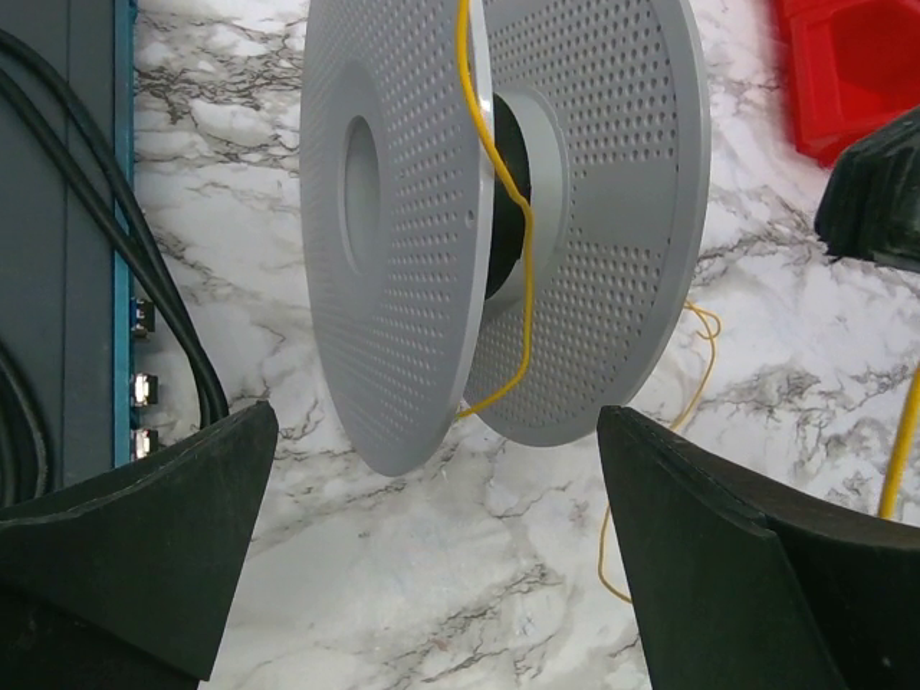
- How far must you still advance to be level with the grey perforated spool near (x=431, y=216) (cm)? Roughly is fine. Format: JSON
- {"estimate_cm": 3}
